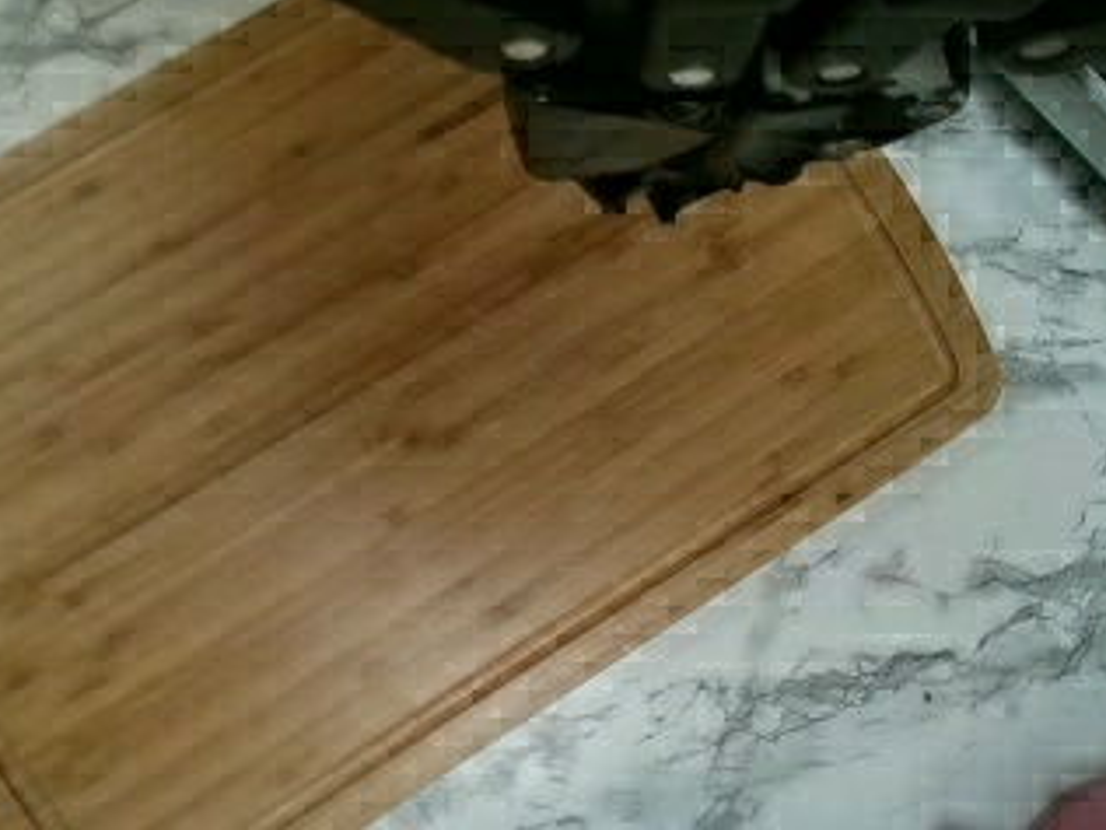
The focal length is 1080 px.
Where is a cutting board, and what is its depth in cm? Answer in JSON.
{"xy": [299, 432], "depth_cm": 41.1}
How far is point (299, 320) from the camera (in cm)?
42.0
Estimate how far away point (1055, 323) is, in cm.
43.5
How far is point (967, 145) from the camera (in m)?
0.452
